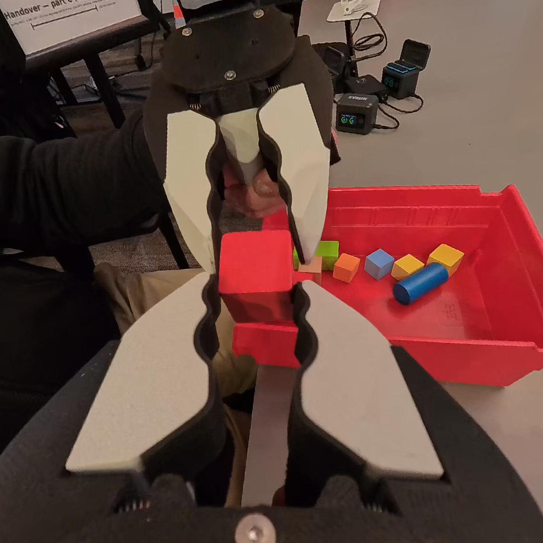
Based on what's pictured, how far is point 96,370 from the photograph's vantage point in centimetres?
7.7

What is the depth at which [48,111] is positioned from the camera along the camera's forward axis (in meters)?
1.602

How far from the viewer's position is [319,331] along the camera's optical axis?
0.096 metres

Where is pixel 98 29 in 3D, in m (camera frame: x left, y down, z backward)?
(0.266, -0.364, -0.541)

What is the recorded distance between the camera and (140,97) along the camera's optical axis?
2.986 meters

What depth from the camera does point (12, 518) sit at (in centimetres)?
4.8

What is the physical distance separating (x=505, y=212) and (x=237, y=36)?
35.5cm

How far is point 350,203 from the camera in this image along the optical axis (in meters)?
0.442

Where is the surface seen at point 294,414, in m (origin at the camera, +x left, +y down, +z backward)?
(-0.005, 0.032, -0.070)

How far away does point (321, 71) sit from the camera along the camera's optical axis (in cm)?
18.4

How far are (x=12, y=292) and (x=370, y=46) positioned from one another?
44.89 inches

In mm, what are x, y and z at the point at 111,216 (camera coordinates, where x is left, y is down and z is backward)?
(187, -61, -387)

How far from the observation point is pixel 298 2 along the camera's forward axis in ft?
6.083

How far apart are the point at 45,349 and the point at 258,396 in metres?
0.220

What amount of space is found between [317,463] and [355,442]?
0.40 inches

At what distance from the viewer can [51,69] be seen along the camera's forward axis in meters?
0.511

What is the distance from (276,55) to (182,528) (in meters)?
0.205
